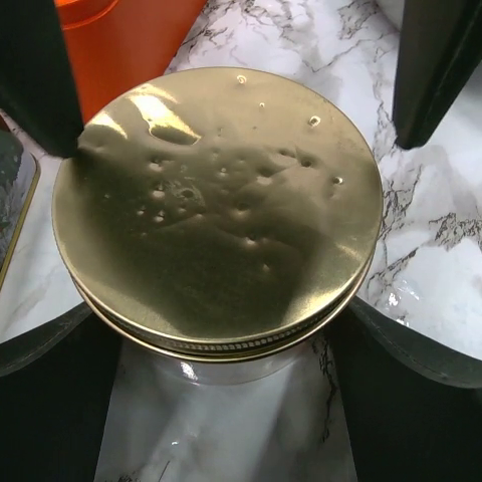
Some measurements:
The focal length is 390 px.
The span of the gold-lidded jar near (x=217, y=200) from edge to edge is 77 millimetres.
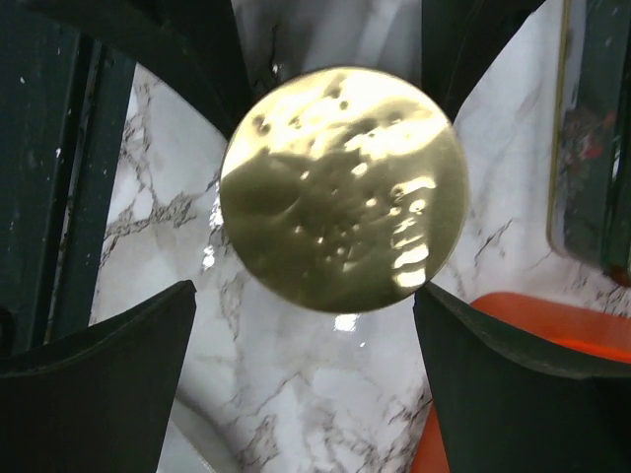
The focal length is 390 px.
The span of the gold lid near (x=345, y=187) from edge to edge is 79 millimetres.
